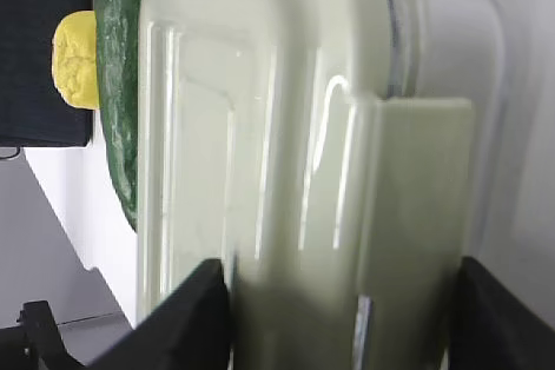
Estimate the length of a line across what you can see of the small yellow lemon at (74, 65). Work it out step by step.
True size ≈ 5.6 cm
Opposite edges: (73, 13), (76, 106)
Size in the image = √((76 - 73)² + (106 - 13)²) = 93 px
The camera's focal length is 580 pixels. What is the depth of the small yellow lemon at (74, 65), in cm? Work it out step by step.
Depth = focal length · true size / size in the image = 580 · 5.6 / 93 = 34.9 cm
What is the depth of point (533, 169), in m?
0.131
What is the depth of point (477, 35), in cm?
13.1
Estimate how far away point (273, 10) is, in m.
0.094
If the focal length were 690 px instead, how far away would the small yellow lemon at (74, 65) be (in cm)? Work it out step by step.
Depth = focal length · true size / size in the image = 690 · 5.6 / 93 = 41.5 cm
